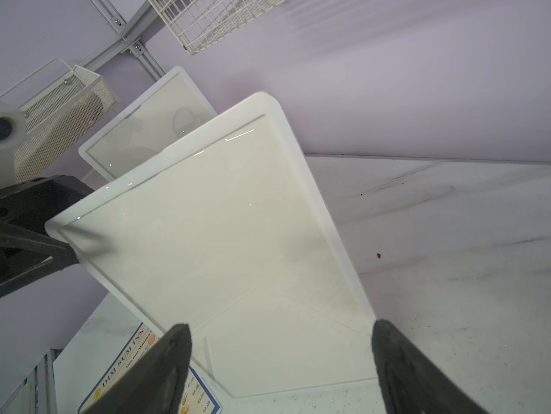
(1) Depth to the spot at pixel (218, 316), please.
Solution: 22.4 centimeters
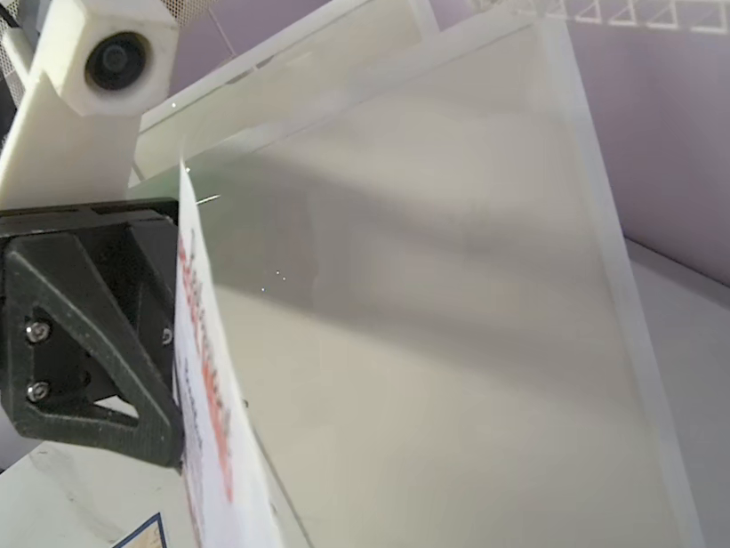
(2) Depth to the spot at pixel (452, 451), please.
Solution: 35.3 centimeters
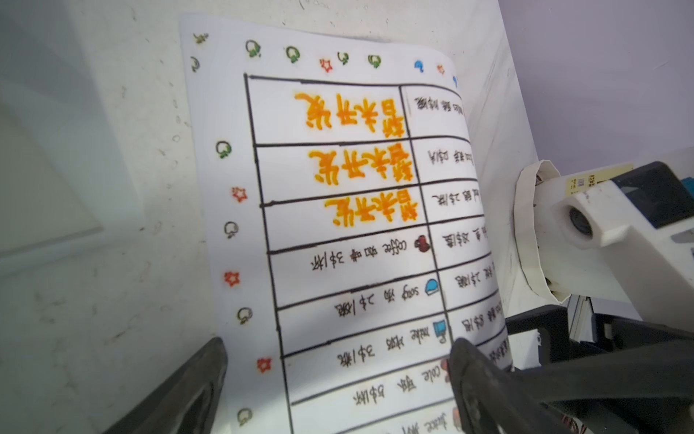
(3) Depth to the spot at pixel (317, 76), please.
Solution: 13.2 centimeters
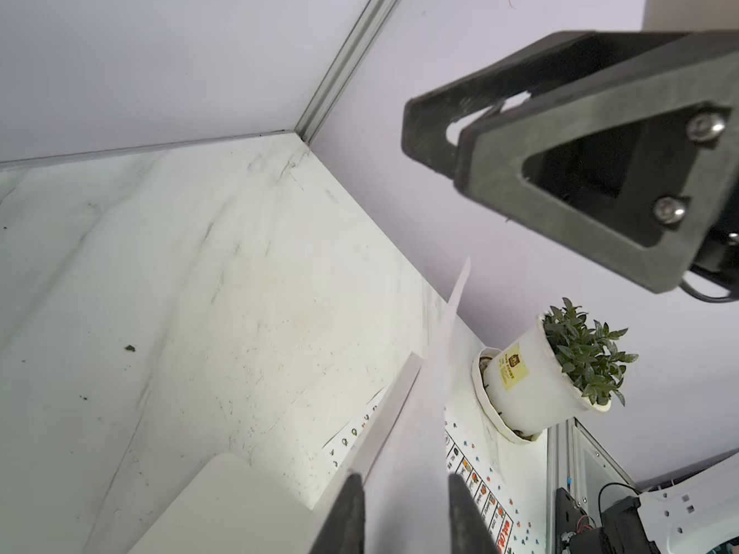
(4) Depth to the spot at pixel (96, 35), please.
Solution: 36.4 centimeters
